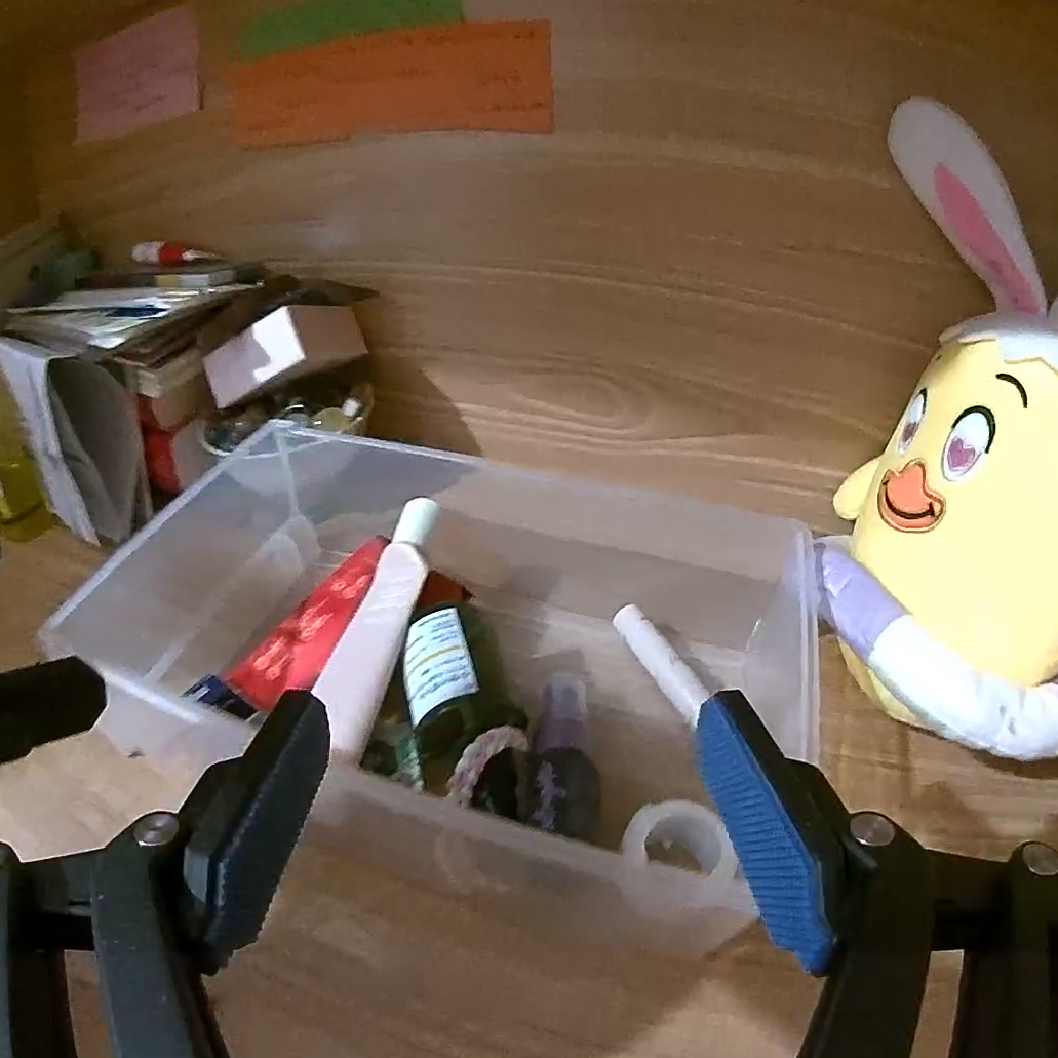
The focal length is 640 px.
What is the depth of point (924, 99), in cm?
18.4
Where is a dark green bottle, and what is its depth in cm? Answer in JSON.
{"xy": [448, 660], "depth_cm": 22.5}
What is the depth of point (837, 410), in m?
0.31
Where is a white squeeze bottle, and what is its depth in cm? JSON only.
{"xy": [352, 683], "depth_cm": 22.8}
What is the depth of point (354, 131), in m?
0.30
